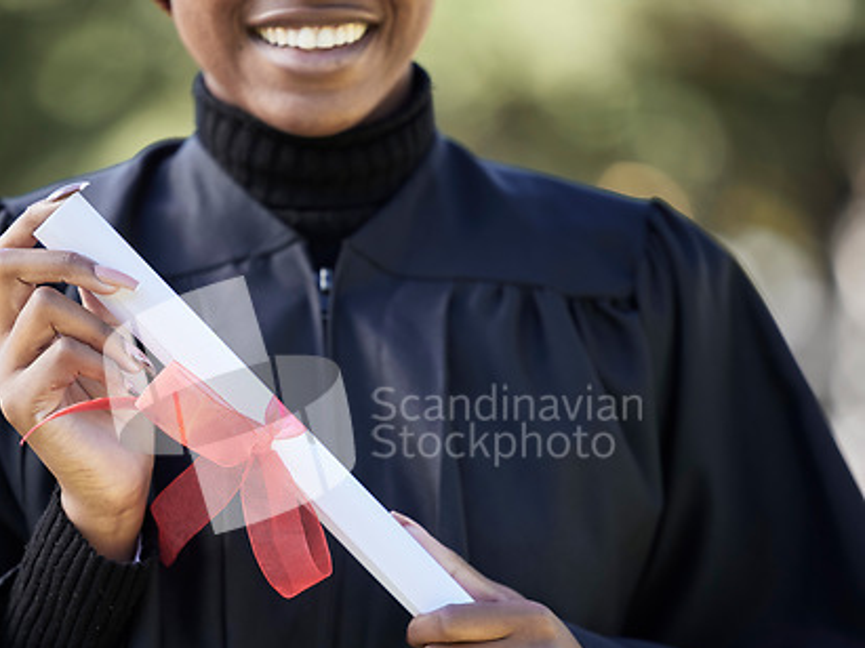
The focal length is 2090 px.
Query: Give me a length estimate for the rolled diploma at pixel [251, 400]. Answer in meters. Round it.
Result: 0.27 m.
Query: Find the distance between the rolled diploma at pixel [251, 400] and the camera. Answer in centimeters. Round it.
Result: 103 cm.
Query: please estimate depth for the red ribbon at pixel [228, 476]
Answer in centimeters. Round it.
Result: 105 cm.
